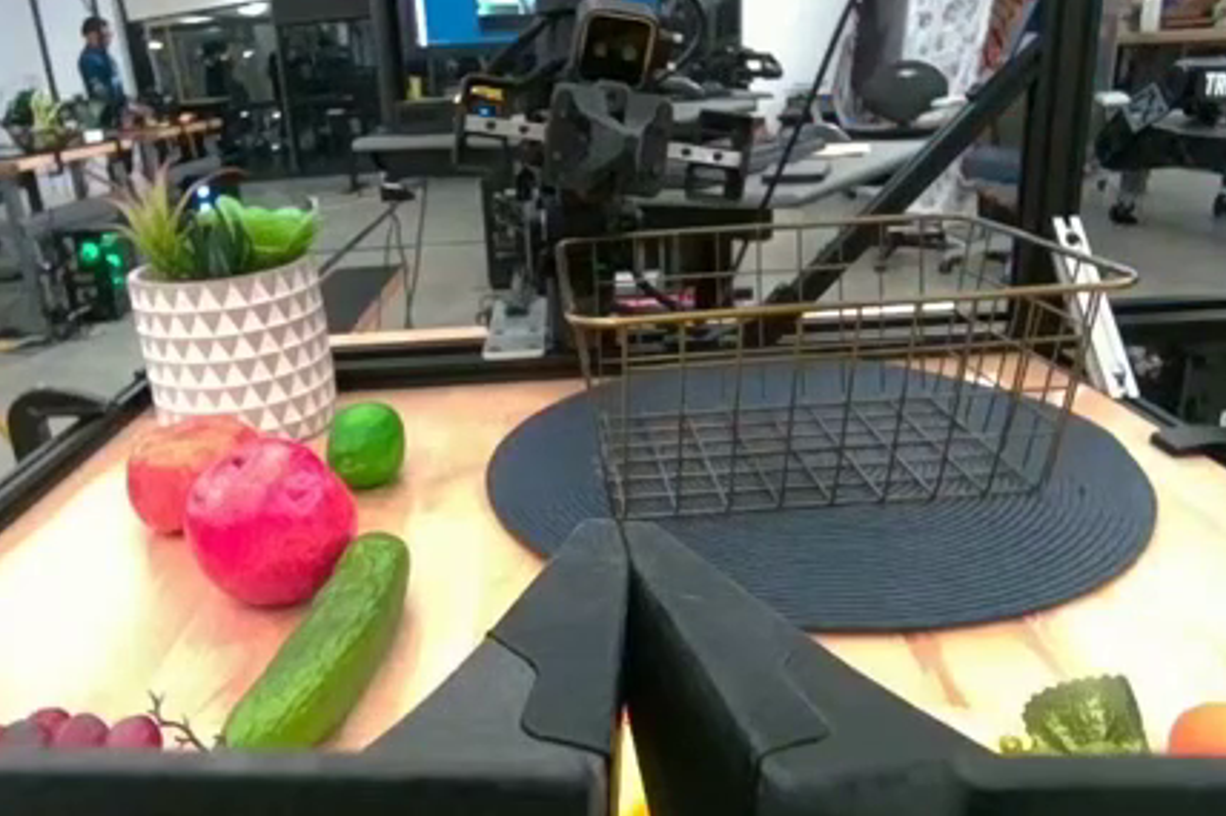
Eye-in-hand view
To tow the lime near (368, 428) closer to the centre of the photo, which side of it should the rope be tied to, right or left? right
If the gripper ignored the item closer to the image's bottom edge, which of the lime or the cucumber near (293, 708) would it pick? the lime
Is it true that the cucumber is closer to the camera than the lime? yes
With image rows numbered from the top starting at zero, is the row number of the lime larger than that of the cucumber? no
